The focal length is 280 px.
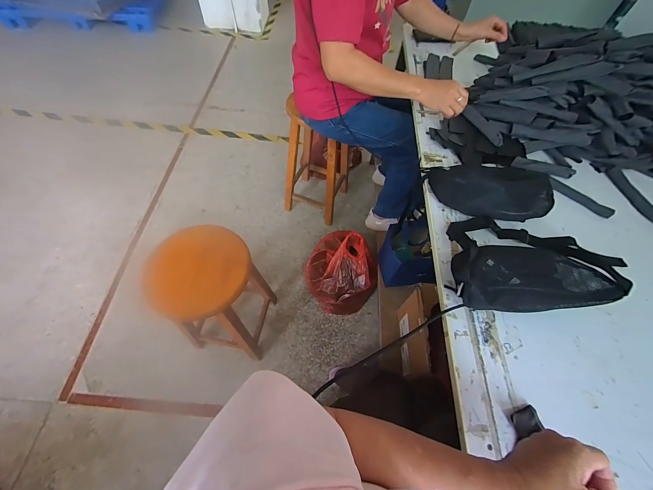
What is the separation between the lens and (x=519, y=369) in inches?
18.99

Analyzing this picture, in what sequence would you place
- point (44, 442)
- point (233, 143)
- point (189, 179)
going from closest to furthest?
point (44, 442)
point (189, 179)
point (233, 143)

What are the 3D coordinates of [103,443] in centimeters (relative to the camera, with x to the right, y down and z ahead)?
(-80.8, 71.9, 101.3)

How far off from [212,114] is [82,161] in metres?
0.861

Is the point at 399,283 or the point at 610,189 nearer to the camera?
the point at 610,189

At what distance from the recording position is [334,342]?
1232 millimetres

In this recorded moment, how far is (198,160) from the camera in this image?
176.9 centimetres

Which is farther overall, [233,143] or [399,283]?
[233,143]

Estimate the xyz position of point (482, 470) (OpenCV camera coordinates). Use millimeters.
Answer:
(156, 225, 279)

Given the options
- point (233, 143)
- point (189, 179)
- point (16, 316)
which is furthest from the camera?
point (233, 143)

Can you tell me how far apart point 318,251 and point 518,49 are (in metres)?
1.004

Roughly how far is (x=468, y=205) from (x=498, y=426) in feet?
1.386

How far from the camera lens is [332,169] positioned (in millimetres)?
1247

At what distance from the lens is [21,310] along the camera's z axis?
1258 mm

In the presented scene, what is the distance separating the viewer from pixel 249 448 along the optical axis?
17.8 centimetres

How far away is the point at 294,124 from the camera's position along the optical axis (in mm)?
1119

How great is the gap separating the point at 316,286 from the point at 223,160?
108.2 cm

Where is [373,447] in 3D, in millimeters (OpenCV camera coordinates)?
(51, 220, 304)

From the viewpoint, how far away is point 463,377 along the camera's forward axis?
471 mm

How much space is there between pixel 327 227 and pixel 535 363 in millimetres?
1159

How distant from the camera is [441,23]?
0.975 m

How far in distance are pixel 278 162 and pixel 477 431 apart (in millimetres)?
1703

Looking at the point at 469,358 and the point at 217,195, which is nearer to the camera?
the point at 469,358
